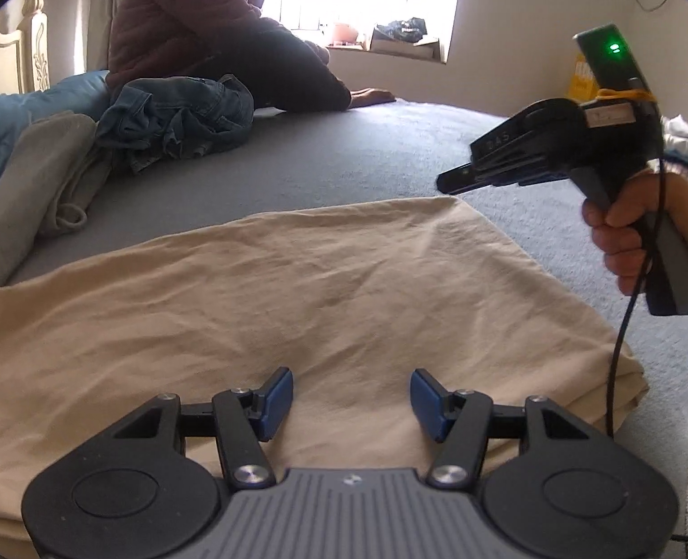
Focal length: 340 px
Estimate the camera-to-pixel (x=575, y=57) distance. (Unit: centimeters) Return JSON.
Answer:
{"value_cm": 122}
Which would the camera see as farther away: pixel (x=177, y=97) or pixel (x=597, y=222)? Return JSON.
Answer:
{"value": "pixel (x=177, y=97)"}
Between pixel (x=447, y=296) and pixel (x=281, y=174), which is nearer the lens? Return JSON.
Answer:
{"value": "pixel (x=447, y=296)"}
